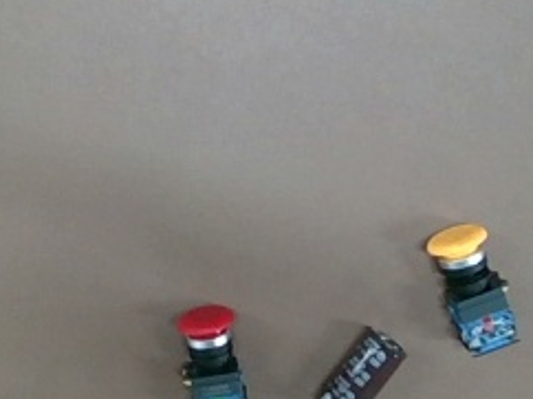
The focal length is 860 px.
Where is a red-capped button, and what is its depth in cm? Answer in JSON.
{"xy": [208, 322], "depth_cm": 55.0}
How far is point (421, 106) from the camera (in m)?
0.55
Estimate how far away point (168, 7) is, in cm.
54.5
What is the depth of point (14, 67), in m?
0.55
